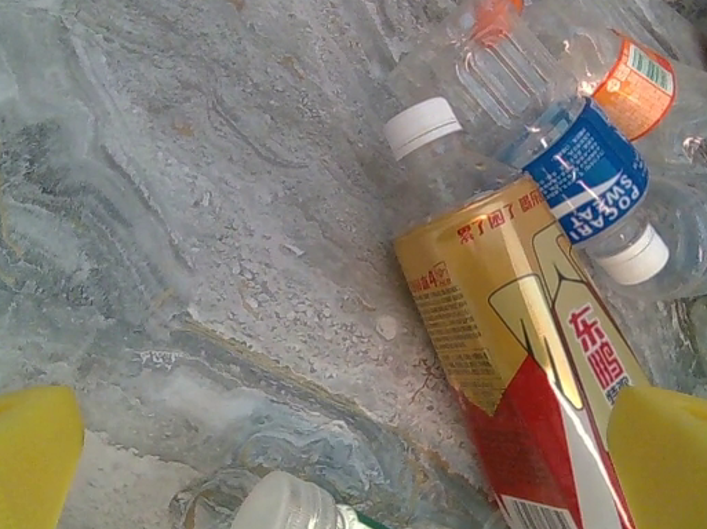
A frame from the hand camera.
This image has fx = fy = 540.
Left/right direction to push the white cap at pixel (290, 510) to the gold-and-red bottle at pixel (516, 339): right.
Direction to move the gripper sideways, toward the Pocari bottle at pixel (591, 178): right.
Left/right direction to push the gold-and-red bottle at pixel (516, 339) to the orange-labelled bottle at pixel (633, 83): right.
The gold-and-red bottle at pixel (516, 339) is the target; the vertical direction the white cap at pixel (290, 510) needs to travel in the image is up.
